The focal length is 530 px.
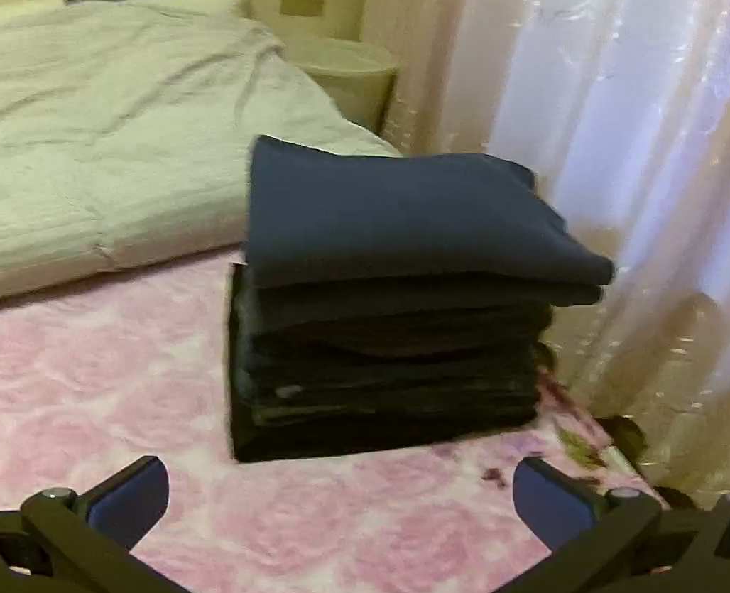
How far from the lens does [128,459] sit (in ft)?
1.58

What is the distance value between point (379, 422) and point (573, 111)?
0.94 meters

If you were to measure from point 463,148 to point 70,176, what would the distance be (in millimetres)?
1109

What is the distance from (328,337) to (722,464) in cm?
103.4

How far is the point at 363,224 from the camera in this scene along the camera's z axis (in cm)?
43.4

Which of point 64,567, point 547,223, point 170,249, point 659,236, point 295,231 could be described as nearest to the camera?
point 64,567

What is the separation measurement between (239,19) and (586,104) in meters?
0.91

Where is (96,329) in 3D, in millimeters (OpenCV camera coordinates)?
(-341, 38, 609)

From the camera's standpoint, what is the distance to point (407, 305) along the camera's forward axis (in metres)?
0.46

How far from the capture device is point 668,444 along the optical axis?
1027 mm

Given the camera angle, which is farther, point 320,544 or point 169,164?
point 169,164

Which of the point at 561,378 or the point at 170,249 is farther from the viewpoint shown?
the point at 561,378

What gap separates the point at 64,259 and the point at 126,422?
0.824 feet

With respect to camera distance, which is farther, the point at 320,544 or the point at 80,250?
the point at 80,250

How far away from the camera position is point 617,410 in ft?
3.96

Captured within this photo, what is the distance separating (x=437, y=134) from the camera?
5.151 feet

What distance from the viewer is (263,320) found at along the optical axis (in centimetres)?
44.9

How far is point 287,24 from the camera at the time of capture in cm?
167.2

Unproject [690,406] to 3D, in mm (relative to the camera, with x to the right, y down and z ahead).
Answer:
(713, 226, 973)

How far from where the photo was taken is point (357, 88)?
157.9 cm

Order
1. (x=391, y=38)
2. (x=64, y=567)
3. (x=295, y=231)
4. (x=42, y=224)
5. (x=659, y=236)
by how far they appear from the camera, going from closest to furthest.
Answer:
(x=64, y=567), (x=295, y=231), (x=42, y=224), (x=659, y=236), (x=391, y=38)

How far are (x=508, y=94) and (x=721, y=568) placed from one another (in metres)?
1.35

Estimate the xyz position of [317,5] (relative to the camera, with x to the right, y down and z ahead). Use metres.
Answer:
(-0.159, -1.042, 1.672)
